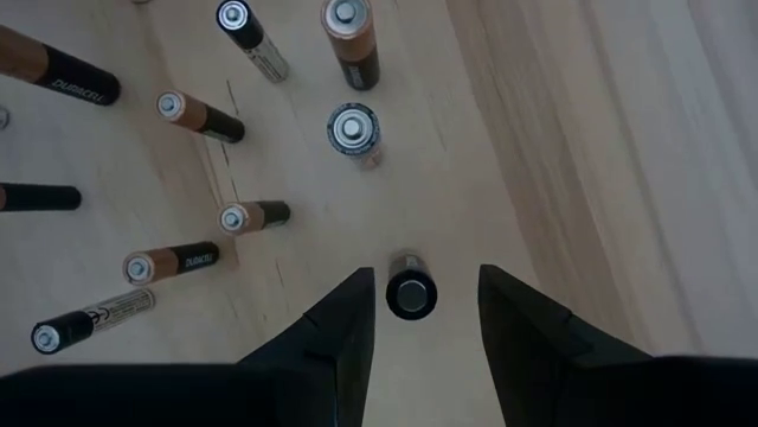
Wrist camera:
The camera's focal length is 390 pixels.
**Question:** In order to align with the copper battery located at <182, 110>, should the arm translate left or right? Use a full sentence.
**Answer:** To bring the tool in line with the copper battery located at <182, 110>, nudge it left.

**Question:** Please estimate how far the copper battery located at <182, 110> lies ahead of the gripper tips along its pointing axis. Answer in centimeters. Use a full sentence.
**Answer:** To be level with the copper battery located at <182, 110>, the gripper must still advance 1.9 cm.

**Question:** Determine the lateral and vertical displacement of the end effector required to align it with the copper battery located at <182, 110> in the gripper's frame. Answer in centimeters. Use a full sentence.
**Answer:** The sideways and vertical offset from the gripper's axis to the copper battery located at <182, 110> is 6.8 cm left and 4.5 cm up.

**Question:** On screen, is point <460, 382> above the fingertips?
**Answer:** No.

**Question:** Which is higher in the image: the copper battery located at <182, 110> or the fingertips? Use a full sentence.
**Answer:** In the image, the copper battery located at <182, 110> appears higher than the fingertips.

